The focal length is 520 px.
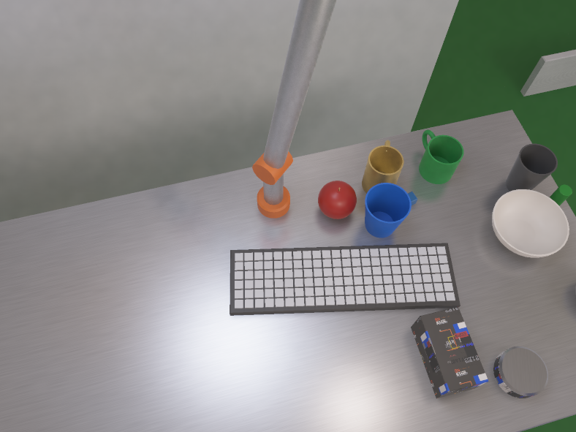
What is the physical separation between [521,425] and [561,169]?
1.66 meters

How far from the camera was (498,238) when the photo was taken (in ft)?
3.32

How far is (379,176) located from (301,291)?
27.3cm

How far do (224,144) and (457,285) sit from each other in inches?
34.77

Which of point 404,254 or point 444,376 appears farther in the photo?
point 404,254

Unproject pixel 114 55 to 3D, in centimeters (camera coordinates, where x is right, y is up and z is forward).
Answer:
(-40.4, 37.4, 120.3)

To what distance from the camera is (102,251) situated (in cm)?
102.8

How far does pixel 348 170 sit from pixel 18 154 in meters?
0.91

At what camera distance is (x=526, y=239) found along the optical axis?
1.05 meters

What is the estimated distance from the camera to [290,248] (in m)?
1.02

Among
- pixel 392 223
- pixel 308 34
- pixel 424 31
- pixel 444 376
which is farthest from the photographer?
pixel 424 31

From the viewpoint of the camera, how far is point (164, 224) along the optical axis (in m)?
1.06

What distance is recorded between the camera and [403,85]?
1.59 m

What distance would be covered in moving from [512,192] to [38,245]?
0.96 m

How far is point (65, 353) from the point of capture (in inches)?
36.78

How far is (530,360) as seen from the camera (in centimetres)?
90.4

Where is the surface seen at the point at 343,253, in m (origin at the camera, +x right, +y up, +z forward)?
(0.108, -0.073, 1.014)

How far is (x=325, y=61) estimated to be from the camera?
4.622 feet

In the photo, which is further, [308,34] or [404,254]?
[404,254]

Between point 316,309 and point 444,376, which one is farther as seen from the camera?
point 316,309

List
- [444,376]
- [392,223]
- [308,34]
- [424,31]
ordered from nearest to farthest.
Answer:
[308,34] → [444,376] → [392,223] → [424,31]

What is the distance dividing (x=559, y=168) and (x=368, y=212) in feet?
5.39

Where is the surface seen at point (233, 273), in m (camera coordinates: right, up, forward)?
(-0.105, -0.111, 0.995)
